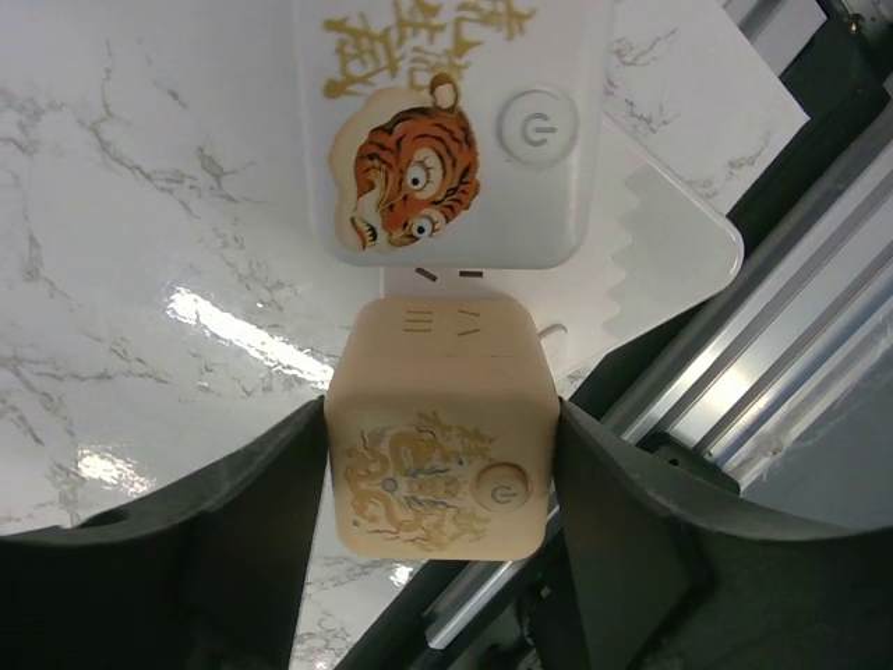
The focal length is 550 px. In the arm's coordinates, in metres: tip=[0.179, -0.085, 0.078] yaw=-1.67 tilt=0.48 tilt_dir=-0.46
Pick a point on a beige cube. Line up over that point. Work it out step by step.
Beige cube: at (441, 401)
Spot straight below the gripper: (436, 412)
Gap right in the image ≈ -0.001 m
Gap up in the image ≈ 0.013 m
Image right, in the arm's axes = (cos(yaw), sin(yaw)) = (cos(-1.67), sin(-1.67)) = (-0.099, -0.995)
Image up, in the arm's axes = (-sin(yaw), cos(yaw)) = (0.995, -0.099)
Move = gap right * image right + gap up * image up = -0.001 * (-0.099, -0.995) + 0.013 * (0.995, -0.099) = (0.013, 0.000) m
Target = tip + move = (0.179, -0.085) + (0.013, 0.000) = (0.192, -0.085) m
Length of the move = sqrt(0.013^2 + 0.000^2) = 0.013 m
Lined up to begin with (within 0.02 m)? 0.013 < 0.02, so yes
